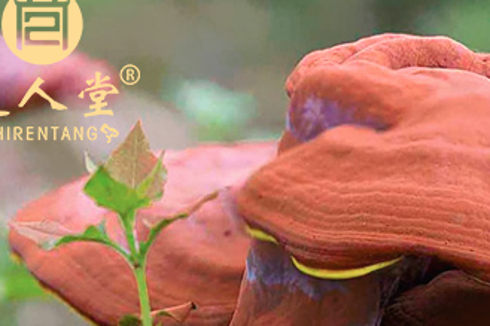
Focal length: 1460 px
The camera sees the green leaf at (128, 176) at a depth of 33 centimetres.
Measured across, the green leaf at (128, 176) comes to 2 centimetres.
